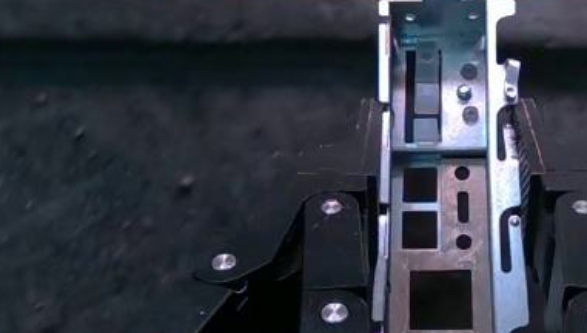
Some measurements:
Q1. which is nearer, the spot at (446,278) or the spot at (570,241)
A1. the spot at (570,241)

Q2. which is nearer, the spot at (541,185) or the spot at (409,255)
A2. the spot at (541,185)

Q3. which is nearer, the spot at (40,202) or the spot at (489,10)
A3. the spot at (489,10)

Q4. I'd like to know the distance between the spot at (489,10) and the spot at (227,13).
A4. 7.9 cm

